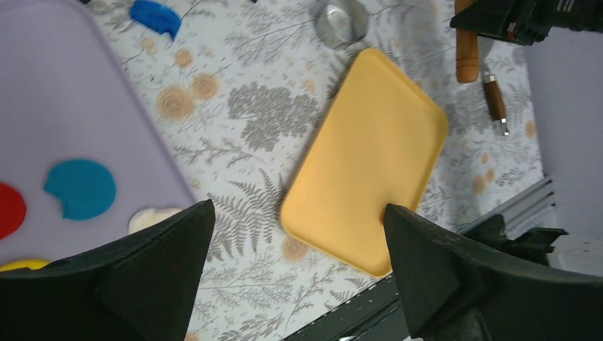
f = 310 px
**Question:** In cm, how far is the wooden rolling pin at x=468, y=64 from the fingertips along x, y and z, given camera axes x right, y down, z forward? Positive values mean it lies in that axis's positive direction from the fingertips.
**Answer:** (23.2, -17.1, 27.3)

